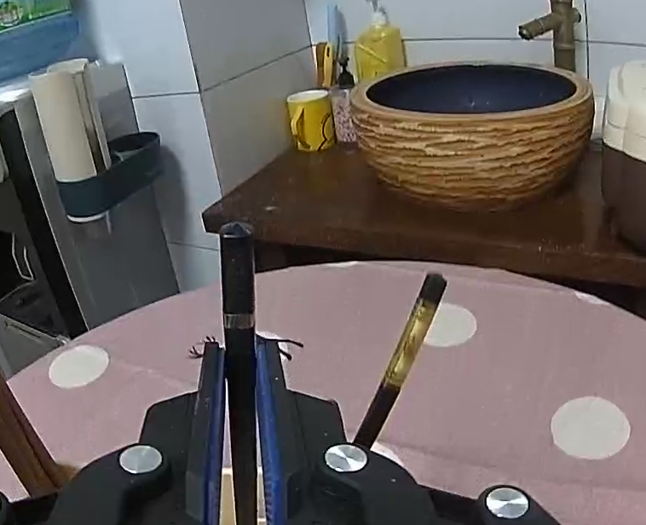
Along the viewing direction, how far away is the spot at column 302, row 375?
It's about 47.6 centimeters away.
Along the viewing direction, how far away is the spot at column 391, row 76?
It's about 86.0 centimeters away.
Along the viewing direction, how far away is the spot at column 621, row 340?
It's about 44.6 centimeters away.
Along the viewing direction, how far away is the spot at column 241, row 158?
It's about 91.3 centimeters away.
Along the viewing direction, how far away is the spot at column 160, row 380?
It's about 48.5 centimeters away.
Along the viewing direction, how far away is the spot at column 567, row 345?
It's about 45.7 centimeters away.
